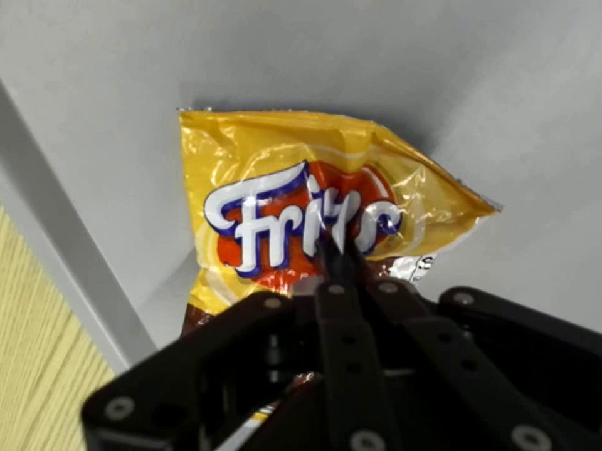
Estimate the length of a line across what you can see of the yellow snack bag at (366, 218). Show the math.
True size ≈ 10.7 cm
Edge pixels: (192, 221), (487, 216)
Apparent size = √((487 - 192)² + (221 - 216)²) = 295 px
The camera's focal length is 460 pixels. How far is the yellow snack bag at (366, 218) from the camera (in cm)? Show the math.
Depth = focal length · true size / apparent size = 460 · 10.7 / 295 = 16.7 cm
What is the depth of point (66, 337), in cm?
25.6
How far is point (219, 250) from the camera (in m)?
0.178
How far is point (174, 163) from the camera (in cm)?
19.4
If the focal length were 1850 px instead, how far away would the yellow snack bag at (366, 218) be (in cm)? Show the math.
Depth = focal length · true size / apparent size = 1850 · 10.7 / 295 = 67.1 cm
